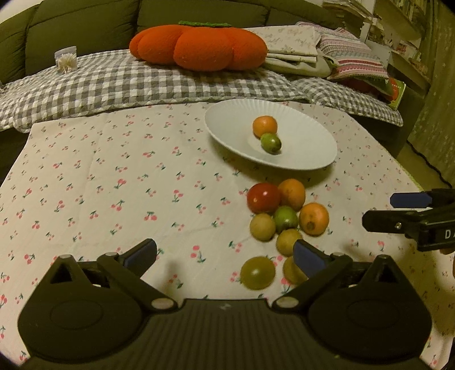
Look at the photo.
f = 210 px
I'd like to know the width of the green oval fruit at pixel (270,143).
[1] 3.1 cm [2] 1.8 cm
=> 1
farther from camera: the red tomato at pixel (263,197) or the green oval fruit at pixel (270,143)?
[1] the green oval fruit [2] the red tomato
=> 1
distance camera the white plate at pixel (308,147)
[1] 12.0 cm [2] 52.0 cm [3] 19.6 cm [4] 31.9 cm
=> 4
